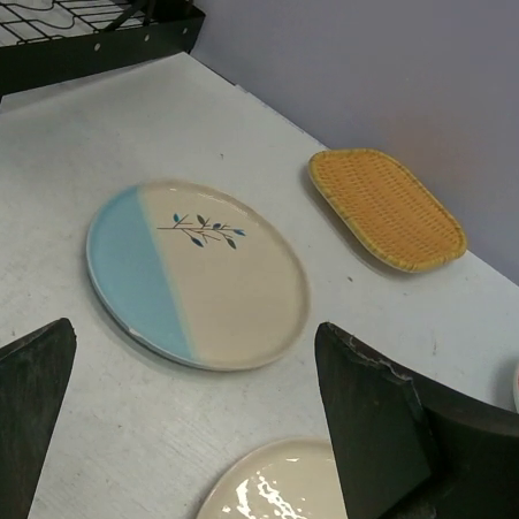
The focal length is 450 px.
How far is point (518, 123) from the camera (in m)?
0.543
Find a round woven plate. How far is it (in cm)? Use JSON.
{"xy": [399, 221], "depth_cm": 58.1}
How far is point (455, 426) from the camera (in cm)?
6.6
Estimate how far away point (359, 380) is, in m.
0.105
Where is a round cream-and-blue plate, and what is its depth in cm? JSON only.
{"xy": [192, 271], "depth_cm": 39.5}
